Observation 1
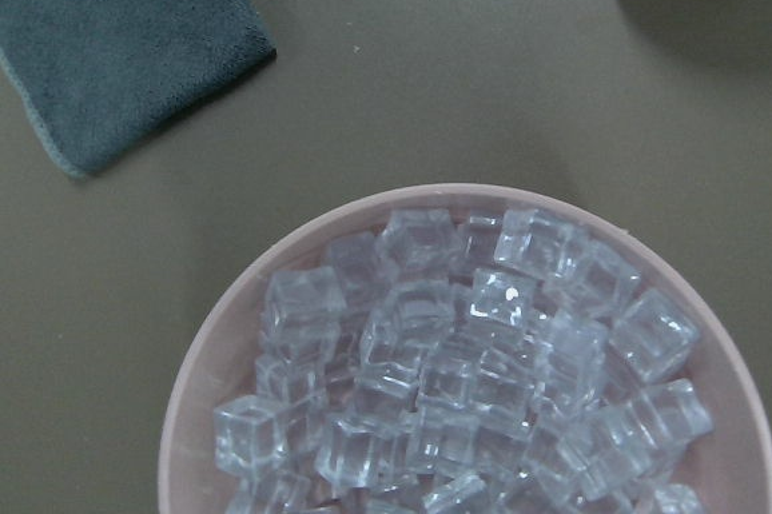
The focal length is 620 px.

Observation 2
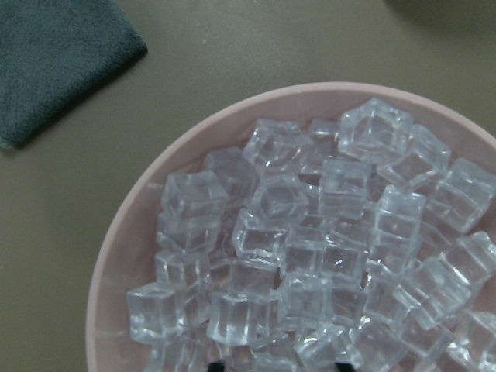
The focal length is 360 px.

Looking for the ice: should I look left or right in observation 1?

right

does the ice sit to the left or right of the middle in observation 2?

right

